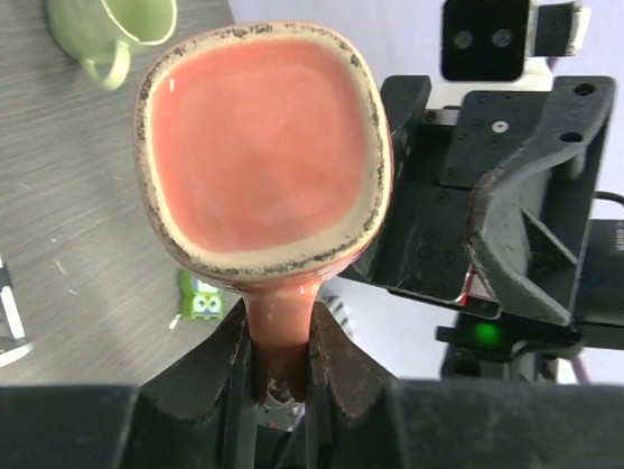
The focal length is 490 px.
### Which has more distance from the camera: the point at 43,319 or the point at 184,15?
The point at 184,15

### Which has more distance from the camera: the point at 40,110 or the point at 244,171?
The point at 40,110

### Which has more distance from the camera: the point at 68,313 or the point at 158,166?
The point at 68,313

